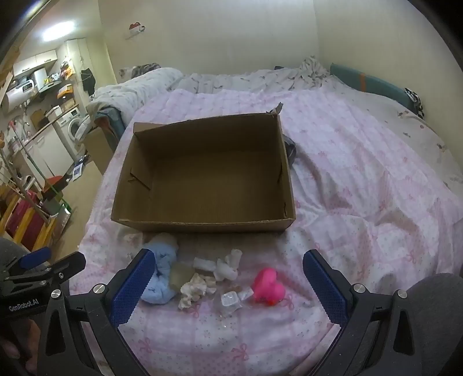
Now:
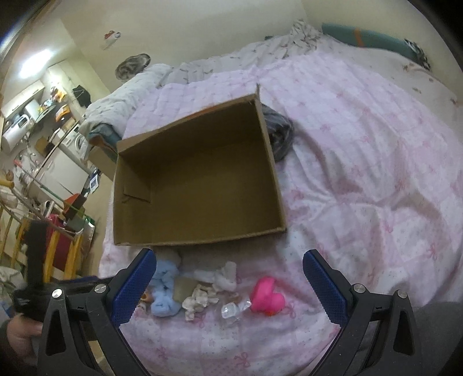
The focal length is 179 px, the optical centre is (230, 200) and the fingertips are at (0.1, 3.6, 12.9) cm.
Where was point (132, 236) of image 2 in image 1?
[131, 214]
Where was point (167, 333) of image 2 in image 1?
[155, 323]
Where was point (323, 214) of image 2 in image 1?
[318, 221]
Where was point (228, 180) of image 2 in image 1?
[234, 180]
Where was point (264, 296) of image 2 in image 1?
[269, 283]
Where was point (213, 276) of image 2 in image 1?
[215, 265]
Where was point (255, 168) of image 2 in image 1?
[260, 174]
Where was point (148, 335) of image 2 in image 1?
[131, 324]
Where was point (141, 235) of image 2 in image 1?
[141, 215]
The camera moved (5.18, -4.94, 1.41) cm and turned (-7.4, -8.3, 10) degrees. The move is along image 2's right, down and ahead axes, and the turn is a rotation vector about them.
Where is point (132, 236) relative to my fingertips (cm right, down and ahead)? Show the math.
In image 1: (131, 214)
Lens distortion: too large to triangulate
Depth: about 30.1 cm
Right of the camera: about -18.9 cm
Down from the camera: about 7.0 cm
Offset = (right, down, depth) - fingertips = (-18.9, 7.0, 30.1) - (0.1, 3.6, 12.9) = (-19.0, 3.4, 17.2) cm
Between the fingers? no
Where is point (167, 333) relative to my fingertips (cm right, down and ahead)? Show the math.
In image 1: (155, 323)
Lens distortion: too large to triangulate
Depth: about 20.8 cm
Right of the camera: about -9.7 cm
Down from the camera: about 20.8 cm
Offset = (right, down, depth) - fingertips = (-9.7, 20.8, 20.8) - (0.1, 3.6, 12.9) = (-9.8, 17.2, 7.9) cm
Between the fingers? no
